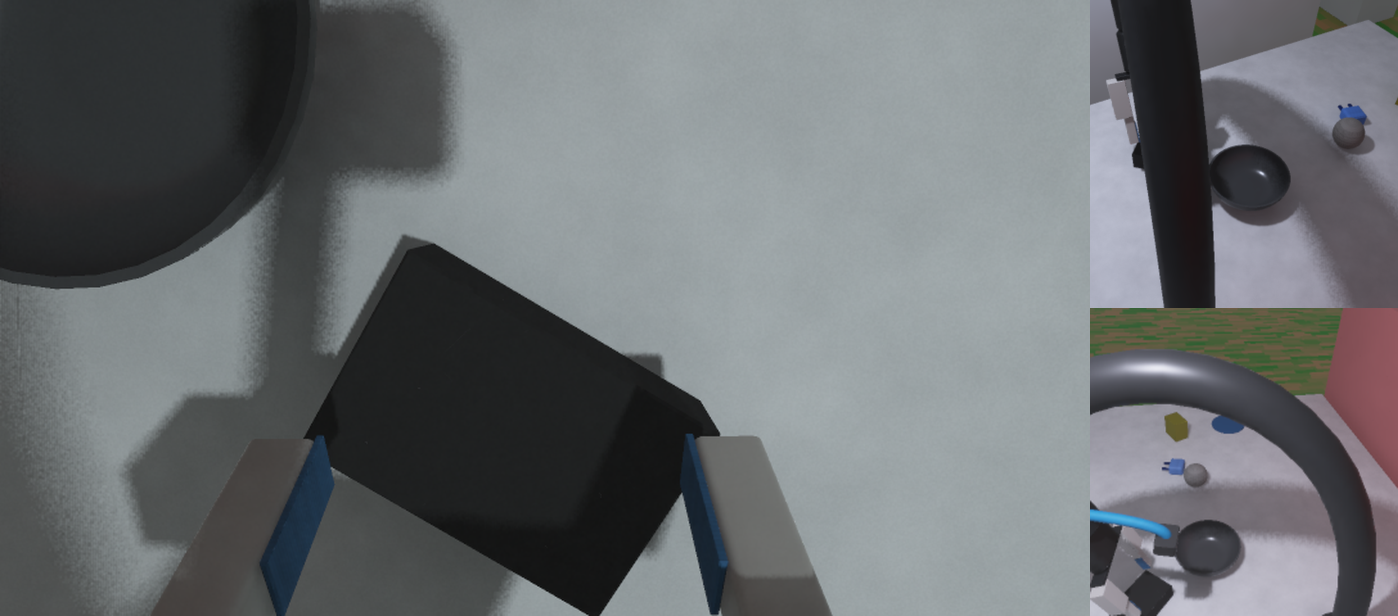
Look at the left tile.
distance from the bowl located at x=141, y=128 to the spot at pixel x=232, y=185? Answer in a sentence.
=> That's roughly 3.8 cm.
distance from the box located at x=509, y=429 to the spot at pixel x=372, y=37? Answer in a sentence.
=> That's roughly 11.5 cm.
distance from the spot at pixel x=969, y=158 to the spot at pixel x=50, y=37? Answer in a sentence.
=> That's roughly 25.8 cm.
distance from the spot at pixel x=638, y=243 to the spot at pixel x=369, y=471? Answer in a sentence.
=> That's roughly 9.6 cm.
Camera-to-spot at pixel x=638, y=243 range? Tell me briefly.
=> Approximately 19.4 cm.
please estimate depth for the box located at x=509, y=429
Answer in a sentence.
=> The box located at x=509, y=429 sits about 17.1 cm away.
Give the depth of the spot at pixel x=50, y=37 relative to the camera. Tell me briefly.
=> 19.1 cm.
